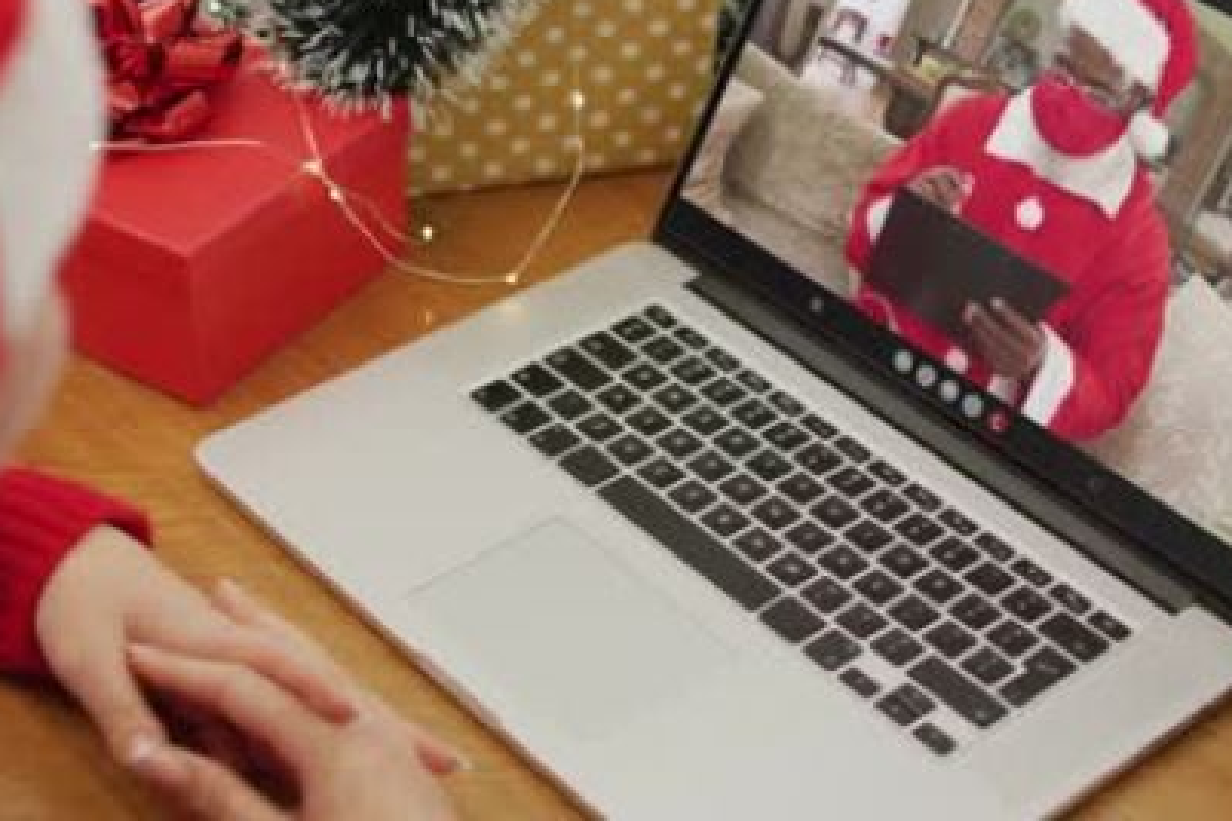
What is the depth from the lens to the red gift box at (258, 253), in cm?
92.5
